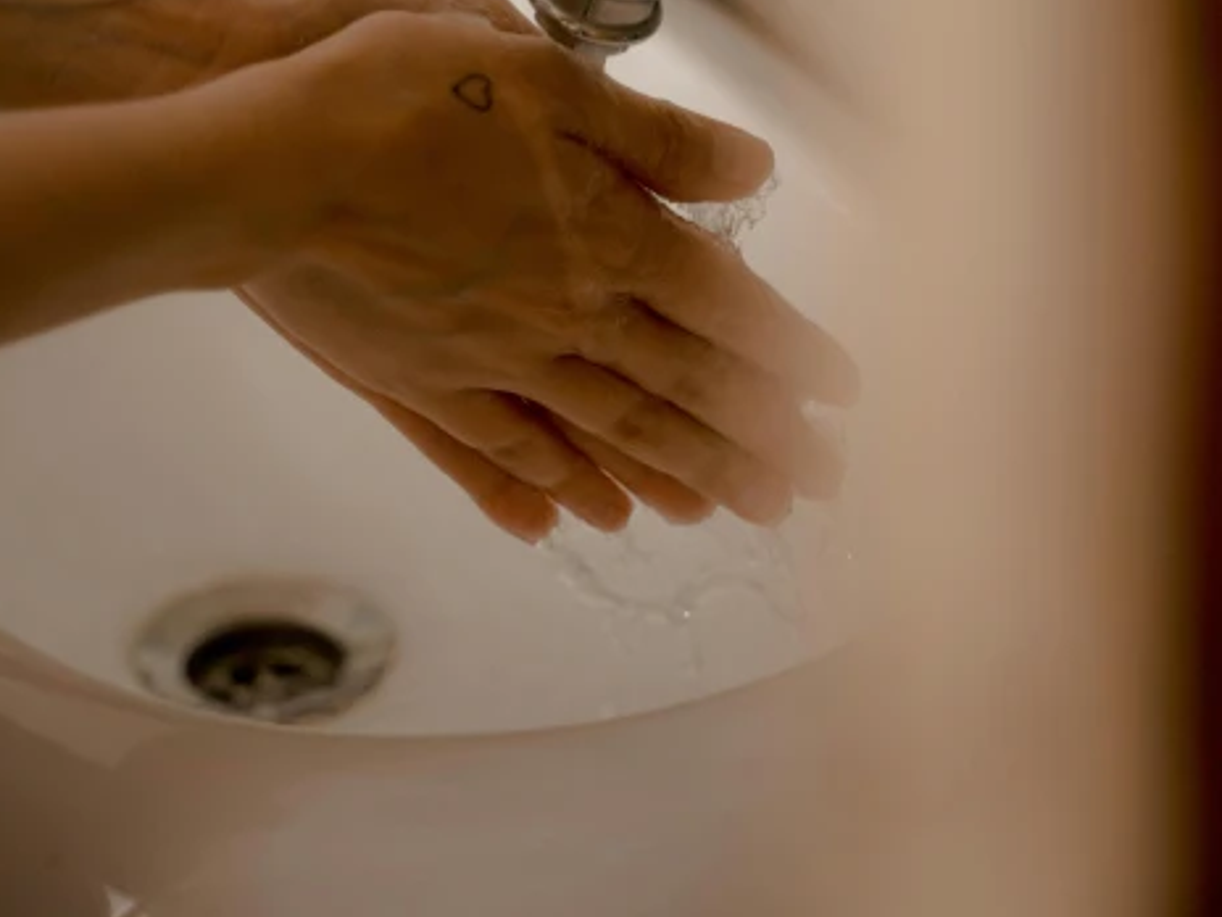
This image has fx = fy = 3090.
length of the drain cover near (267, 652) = 7.3 centimeters
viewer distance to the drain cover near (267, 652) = 87.5 centimeters
